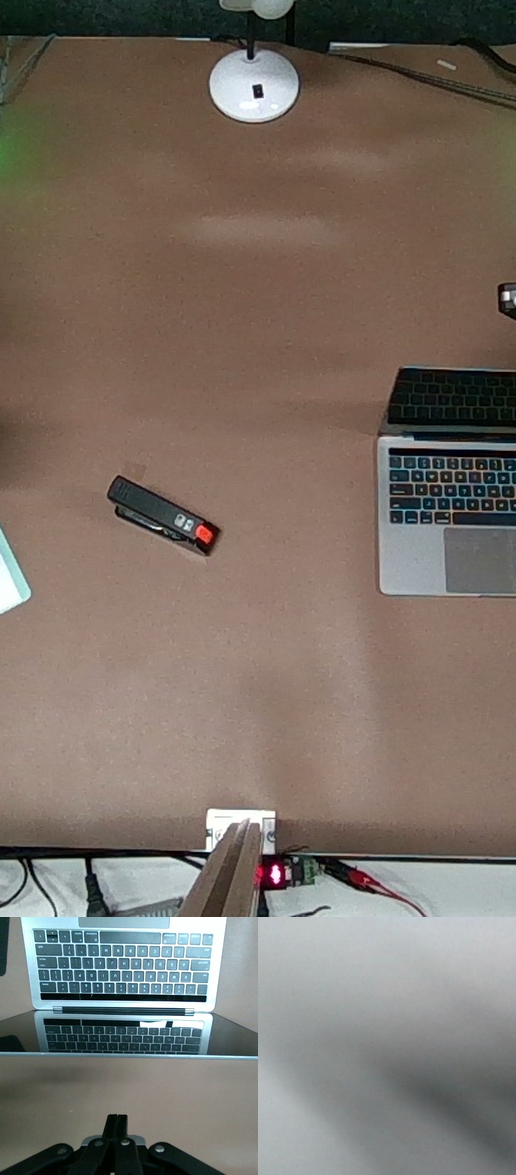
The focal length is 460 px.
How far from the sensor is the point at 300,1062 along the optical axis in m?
0.163

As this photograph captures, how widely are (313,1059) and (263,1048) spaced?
18mm

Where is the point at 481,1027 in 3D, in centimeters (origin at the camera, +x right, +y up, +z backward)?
(3.0, 0.6, -14.5)

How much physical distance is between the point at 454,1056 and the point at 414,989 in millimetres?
25

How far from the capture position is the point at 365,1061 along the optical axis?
15.7cm

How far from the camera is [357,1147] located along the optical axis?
6.29 inches

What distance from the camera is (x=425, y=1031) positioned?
15.0cm

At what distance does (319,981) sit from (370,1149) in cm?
5.9

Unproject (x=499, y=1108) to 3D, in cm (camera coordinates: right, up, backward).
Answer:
(3.6, -2.0, -14.5)

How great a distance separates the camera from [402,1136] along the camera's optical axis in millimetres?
155

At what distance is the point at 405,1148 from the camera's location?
0.509ft

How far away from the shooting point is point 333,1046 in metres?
0.159

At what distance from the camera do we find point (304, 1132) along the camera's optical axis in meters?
0.165

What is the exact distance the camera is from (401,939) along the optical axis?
0.150 meters

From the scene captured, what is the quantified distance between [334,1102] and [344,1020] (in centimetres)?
2.8

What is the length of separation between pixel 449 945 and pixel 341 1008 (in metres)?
0.041

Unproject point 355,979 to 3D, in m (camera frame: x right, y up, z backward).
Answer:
(-0.009, 0.021, -0.155)

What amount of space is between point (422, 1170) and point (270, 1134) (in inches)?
2.18
